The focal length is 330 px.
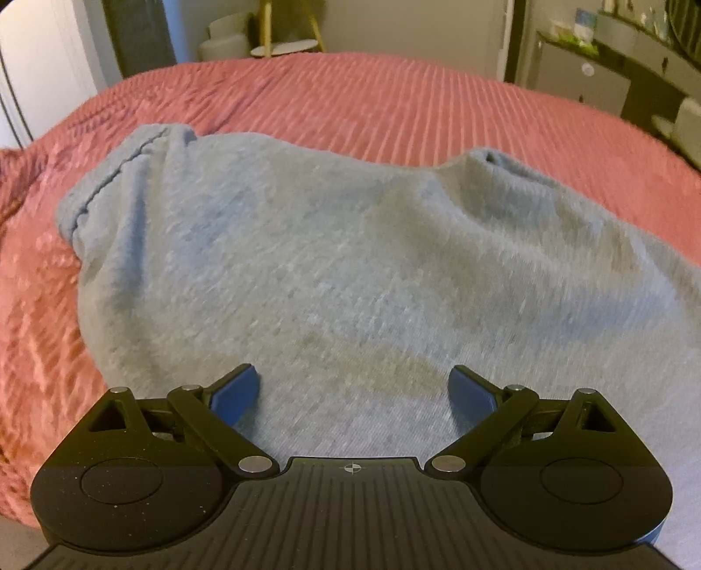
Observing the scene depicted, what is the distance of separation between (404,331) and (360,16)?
6.314 feet

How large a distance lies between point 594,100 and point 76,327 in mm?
1614

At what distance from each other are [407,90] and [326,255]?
0.327 m

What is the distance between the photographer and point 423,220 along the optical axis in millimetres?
195

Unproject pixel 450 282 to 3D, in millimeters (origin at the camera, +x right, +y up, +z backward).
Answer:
(56, 4, -177)

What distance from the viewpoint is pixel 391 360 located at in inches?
6.12

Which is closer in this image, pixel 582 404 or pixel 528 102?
pixel 582 404

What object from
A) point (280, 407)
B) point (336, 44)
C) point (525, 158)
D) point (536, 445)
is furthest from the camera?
point (336, 44)

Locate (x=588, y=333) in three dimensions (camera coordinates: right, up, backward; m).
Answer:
(0.136, -0.025, -0.150)

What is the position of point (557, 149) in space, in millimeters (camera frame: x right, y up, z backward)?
(240, 163, -298)

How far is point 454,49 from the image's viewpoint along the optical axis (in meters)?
1.305

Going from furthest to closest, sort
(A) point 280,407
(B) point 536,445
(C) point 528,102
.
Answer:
(C) point 528,102, (A) point 280,407, (B) point 536,445

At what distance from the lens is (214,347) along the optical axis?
0.530 feet

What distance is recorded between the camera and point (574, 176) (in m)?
0.264

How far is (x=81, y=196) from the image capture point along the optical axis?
0.221m

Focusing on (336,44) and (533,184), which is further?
(336,44)

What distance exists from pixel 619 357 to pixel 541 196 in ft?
0.397

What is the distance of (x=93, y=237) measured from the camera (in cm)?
19.7

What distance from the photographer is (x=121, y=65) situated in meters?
1.807

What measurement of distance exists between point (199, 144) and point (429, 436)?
0.288 m

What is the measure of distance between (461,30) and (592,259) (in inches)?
67.68

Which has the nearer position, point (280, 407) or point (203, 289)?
point (280, 407)

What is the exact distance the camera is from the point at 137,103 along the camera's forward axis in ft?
1.385
